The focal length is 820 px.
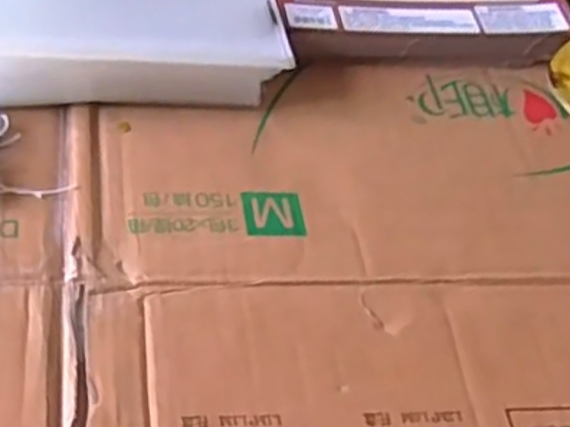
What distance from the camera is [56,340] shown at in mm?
390

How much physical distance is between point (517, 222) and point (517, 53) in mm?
150

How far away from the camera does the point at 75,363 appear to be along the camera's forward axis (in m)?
0.383

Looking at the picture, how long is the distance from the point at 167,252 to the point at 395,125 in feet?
0.600

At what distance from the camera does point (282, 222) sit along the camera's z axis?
46.7 centimetres

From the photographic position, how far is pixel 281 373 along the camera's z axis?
400 millimetres

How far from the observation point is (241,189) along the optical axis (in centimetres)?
47.8

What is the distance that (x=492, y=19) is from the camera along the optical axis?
0.599 metres

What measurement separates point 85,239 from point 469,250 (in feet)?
0.700

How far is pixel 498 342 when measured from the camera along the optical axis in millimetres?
440

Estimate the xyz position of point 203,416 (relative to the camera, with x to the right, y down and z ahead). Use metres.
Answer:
(-0.038, 0.095, 0.377)

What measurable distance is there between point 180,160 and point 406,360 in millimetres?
175

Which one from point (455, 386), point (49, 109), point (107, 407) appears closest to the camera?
point (107, 407)

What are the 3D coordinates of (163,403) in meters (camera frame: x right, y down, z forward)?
(-0.057, 0.089, 0.377)

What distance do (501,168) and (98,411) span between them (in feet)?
0.970

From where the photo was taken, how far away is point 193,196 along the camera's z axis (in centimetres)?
46.8

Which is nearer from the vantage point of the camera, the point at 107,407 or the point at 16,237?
the point at 107,407

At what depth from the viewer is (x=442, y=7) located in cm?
60.0

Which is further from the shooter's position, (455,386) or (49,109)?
(49,109)

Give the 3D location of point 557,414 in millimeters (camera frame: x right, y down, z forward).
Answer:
(132, 100, 416)

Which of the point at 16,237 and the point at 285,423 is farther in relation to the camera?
the point at 16,237

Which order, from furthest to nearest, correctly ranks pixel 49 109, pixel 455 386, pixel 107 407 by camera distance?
pixel 49 109, pixel 455 386, pixel 107 407

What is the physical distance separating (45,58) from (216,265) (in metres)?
0.170
